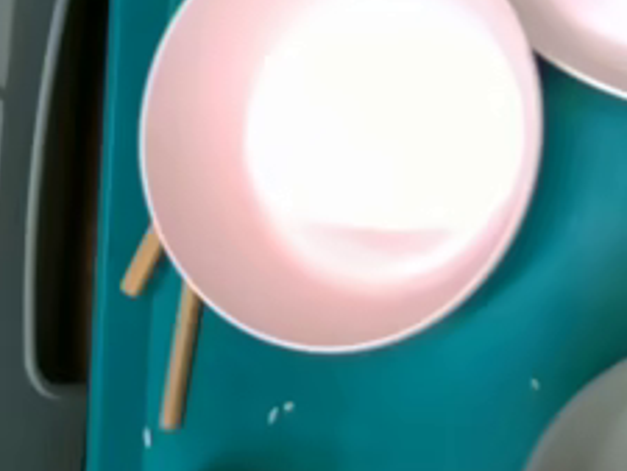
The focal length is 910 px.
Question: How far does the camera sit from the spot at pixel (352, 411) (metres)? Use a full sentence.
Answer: The range from the camera to the spot at pixel (352, 411) is 0.296 m.

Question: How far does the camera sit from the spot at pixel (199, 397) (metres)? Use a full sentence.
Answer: The range from the camera to the spot at pixel (199, 397) is 0.321 m.

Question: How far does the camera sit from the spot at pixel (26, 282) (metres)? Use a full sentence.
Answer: The range from the camera to the spot at pixel (26, 282) is 0.313 m.

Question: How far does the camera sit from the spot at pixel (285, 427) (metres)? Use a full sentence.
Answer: The range from the camera to the spot at pixel (285, 427) is 0.306 m.

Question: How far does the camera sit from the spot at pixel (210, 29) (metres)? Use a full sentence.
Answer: The range from the camera to the spot at pixel (210, 29) is 0.273 m.

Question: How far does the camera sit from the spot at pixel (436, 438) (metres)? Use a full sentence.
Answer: The range from the camera to the spot at pixel (436, 438) is 0.284 m.

